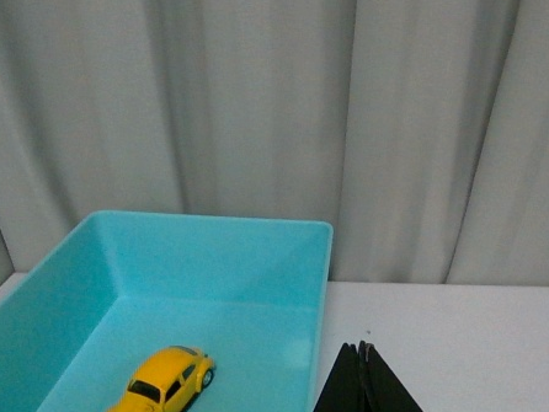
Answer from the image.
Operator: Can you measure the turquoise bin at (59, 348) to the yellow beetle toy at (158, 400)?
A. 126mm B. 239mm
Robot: A
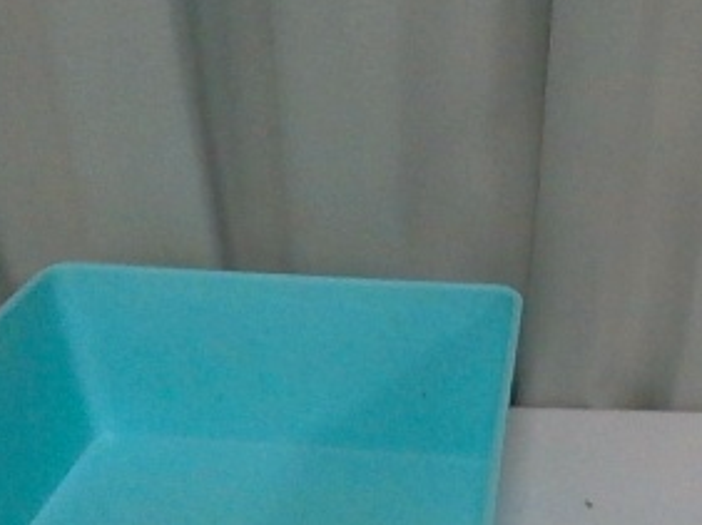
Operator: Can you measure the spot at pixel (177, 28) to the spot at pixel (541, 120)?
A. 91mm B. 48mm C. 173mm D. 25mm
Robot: C
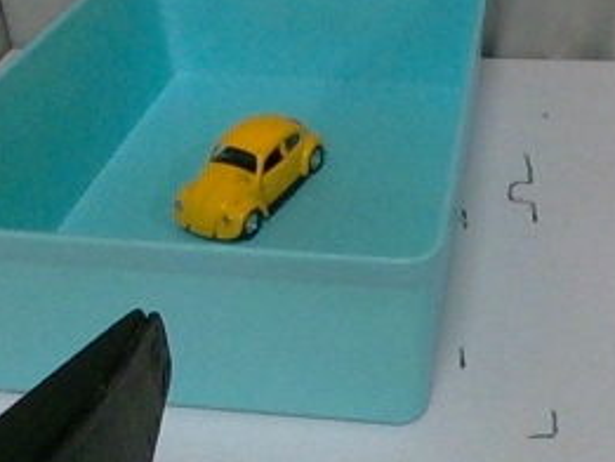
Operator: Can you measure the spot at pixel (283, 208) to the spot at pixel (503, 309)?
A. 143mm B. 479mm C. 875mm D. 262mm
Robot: A
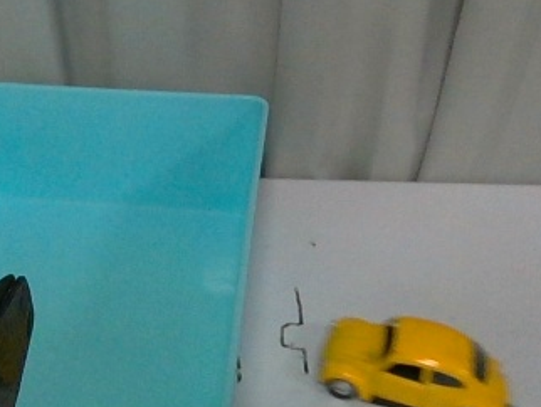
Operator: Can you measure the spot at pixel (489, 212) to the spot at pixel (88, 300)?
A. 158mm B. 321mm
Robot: B
